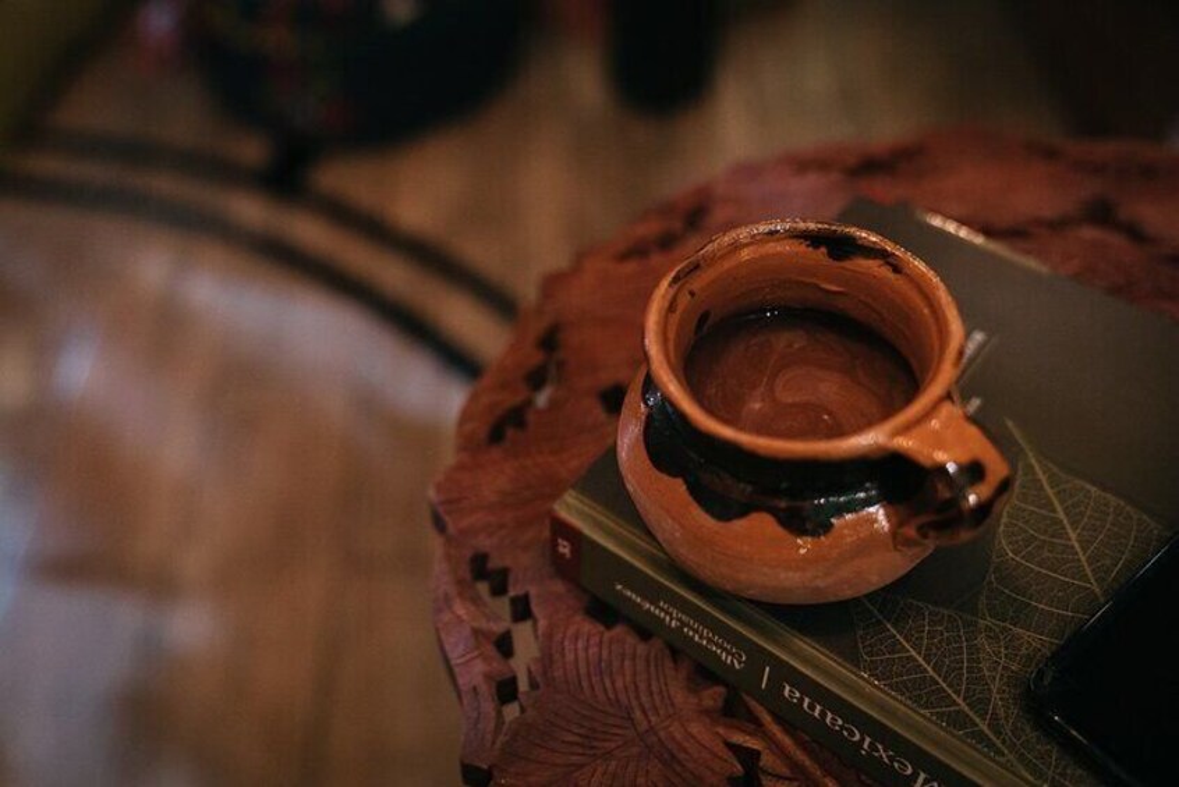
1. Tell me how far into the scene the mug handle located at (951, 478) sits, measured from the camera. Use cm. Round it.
The camera is 44 centimetres from the mug handle located at (951, 478).
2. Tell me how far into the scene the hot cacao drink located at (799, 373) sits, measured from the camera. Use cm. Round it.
The camera is 51 centimetres from the hot cacao drink located at (799, 373).
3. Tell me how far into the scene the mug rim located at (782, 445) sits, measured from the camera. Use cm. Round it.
The camera is 45 centimetres from the mug rim located at (782, 445).
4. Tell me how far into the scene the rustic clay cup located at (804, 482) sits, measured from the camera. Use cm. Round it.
The camera is 46 centimetres from the rustic clay cup located at (804, 482).
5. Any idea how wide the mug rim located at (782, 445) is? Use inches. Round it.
Just about 3 inches.
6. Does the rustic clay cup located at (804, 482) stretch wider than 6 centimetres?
yes
